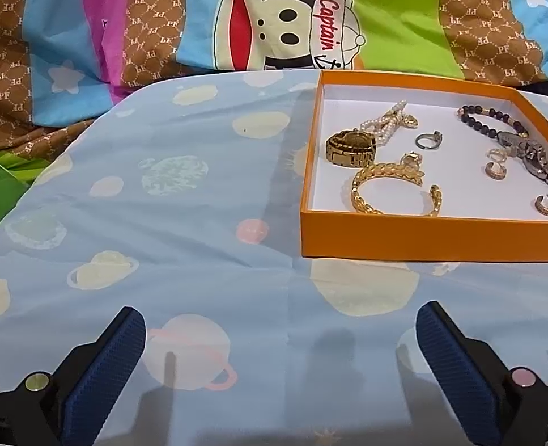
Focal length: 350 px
1. Seen from the camera, which is farther off, point 261,110 or point 219,380?
Point 261,110.
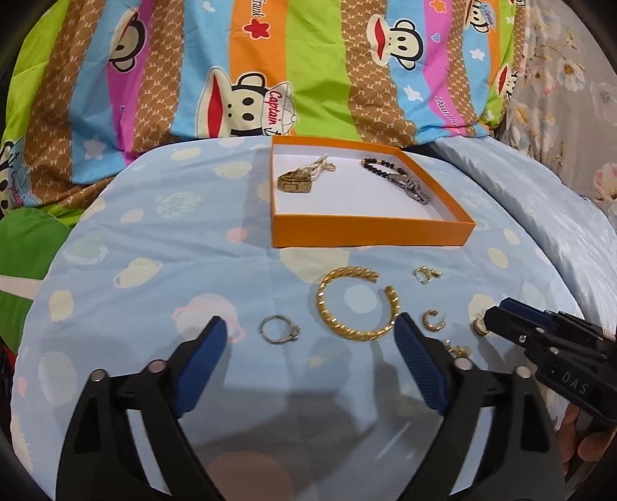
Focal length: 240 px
2. Seen from the camera, which is farther off, point 125,256 or point 440,196?
Point 440,196.
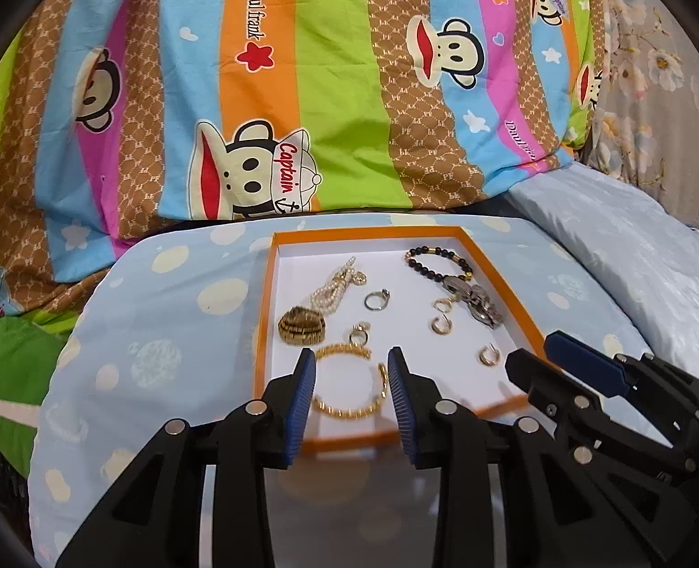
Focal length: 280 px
3. Seen from the camera, which is farther off, point 535,423 or point 210,258?
Point 210,258.
